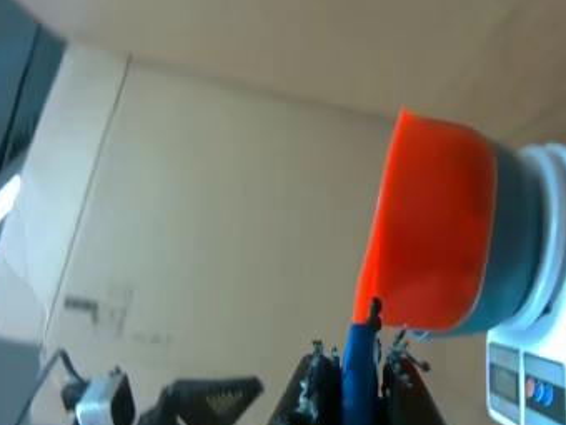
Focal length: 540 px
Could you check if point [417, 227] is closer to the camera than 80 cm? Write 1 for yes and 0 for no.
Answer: 1
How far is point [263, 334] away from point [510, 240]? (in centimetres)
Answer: 91.5 cm
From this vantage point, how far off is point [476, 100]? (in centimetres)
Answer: 70.3 cm
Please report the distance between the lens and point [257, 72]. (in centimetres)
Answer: 106.5 cm
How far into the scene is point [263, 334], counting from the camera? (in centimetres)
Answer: 119.7 cm
